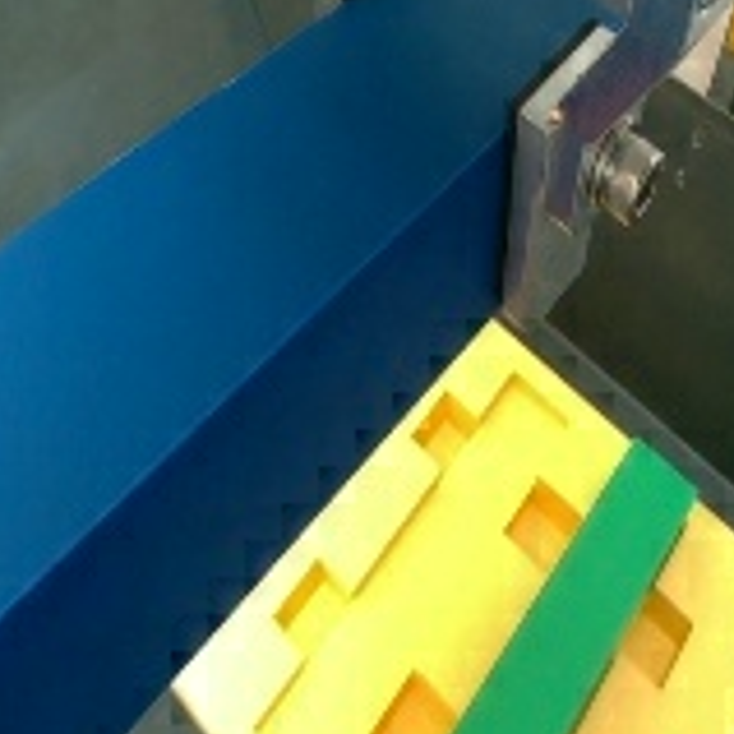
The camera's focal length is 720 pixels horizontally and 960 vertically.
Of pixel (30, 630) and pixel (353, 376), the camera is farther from pixel (353, 376).
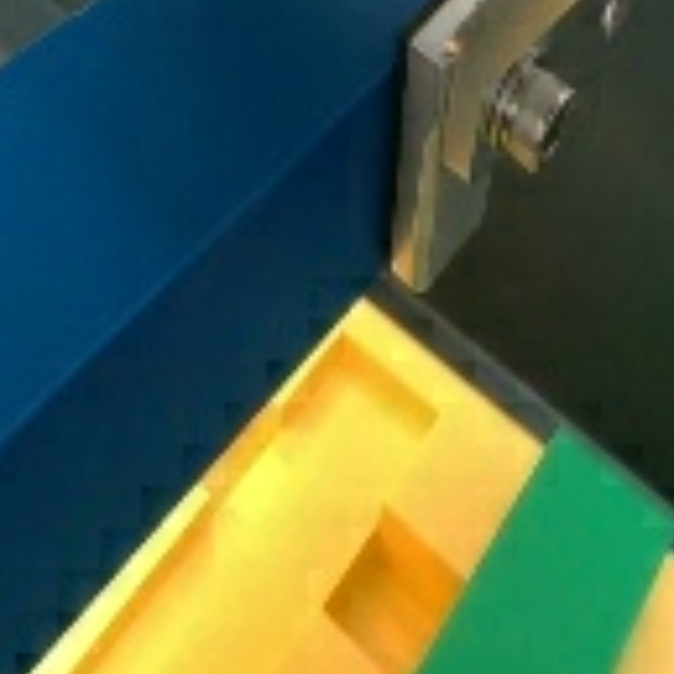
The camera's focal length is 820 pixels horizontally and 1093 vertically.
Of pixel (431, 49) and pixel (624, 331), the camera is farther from pixel (624, 331).
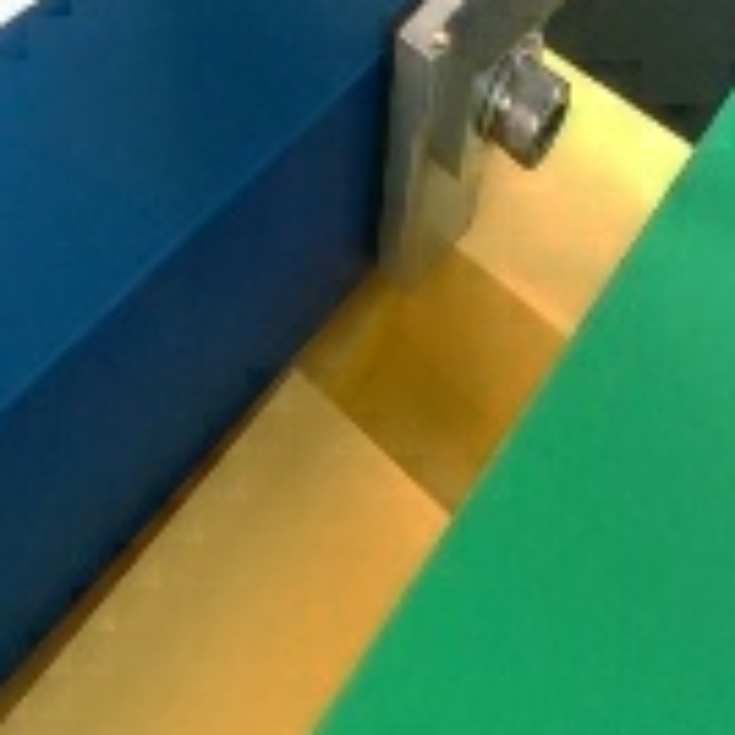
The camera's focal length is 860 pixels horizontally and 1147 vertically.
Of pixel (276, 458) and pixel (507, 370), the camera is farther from pixel (507, 370).
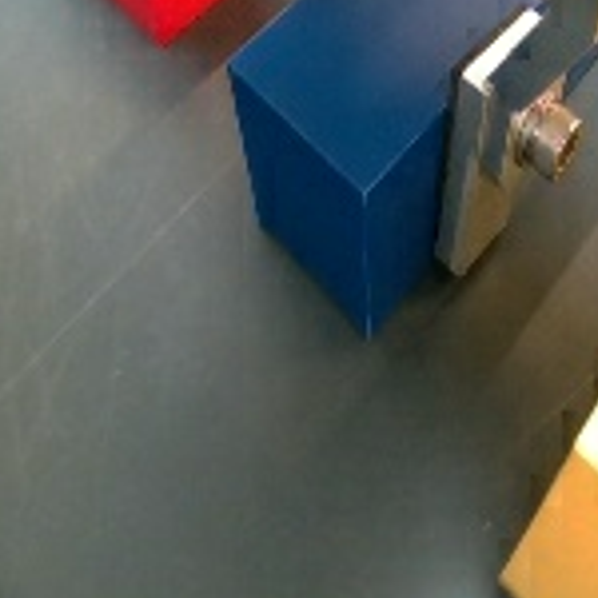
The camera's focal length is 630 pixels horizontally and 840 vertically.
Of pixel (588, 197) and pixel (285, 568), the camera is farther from pixel (588, 197).
